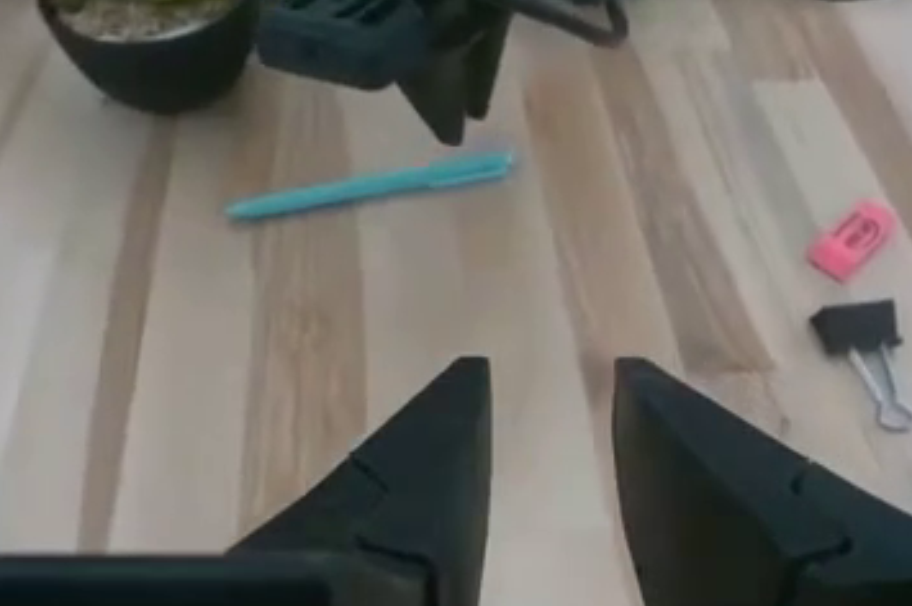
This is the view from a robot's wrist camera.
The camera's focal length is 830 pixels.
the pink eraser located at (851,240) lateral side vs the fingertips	right
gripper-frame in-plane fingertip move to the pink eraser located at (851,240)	167 mm right, 79 mm down
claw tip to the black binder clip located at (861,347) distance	291 mm
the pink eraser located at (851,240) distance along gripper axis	271 mm
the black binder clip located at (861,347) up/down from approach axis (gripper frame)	110 mm down
